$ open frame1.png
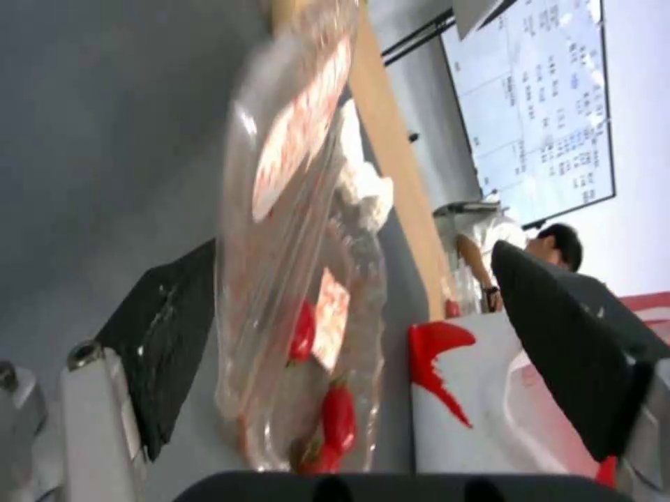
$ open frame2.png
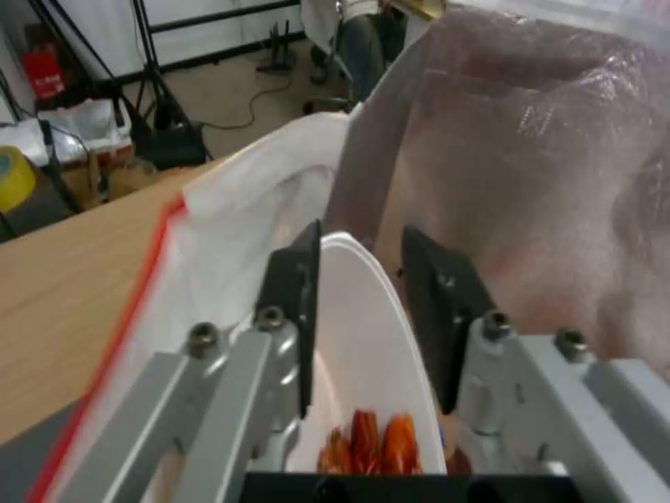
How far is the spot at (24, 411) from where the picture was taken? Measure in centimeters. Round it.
37 cm
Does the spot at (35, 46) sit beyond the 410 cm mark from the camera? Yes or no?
No
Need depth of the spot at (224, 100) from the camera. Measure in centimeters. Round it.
242 cm
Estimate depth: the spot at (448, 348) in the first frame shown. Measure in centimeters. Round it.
40 cm
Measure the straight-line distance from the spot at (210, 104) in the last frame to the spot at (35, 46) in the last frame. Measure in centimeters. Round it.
101 cm
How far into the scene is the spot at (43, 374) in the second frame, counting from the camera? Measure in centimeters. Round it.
39 cm
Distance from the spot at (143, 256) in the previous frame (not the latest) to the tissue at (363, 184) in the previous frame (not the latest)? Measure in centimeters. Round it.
23 cm
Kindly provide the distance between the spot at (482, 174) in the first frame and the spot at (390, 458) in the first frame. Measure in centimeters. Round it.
300 cm
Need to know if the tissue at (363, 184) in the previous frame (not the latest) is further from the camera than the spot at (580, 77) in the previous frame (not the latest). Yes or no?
No
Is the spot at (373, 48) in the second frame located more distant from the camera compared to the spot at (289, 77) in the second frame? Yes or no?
No
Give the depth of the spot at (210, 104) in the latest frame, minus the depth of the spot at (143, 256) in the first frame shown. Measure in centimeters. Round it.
223 cm
